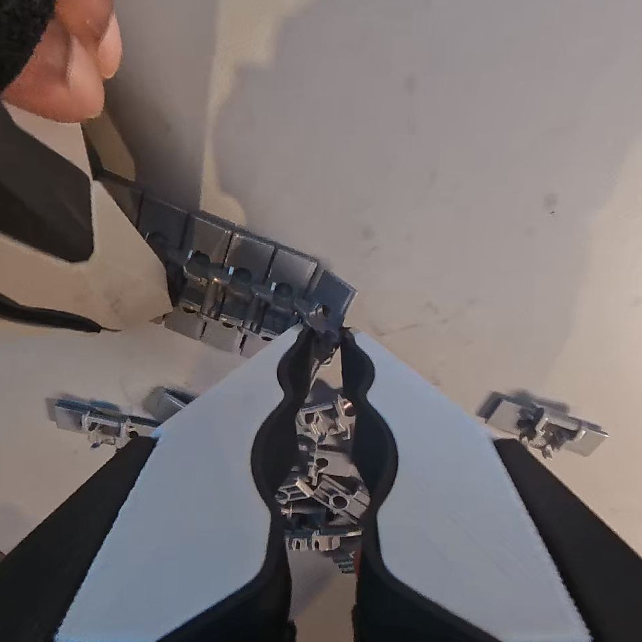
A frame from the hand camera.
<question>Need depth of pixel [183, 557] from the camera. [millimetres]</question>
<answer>Roughly 70 mm from the viewpoint.</answer>
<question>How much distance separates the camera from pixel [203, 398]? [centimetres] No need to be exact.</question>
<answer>I'd say 10 cm.</answer>
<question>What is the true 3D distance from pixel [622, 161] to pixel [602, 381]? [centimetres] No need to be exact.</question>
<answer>Just about 7 cm.</answer>
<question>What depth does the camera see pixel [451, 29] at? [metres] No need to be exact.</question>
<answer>Its depth is about 0.12 m.</answer>
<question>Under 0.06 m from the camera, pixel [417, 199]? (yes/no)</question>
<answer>no</answer>
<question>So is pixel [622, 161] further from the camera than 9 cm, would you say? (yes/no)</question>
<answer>yes</answer>
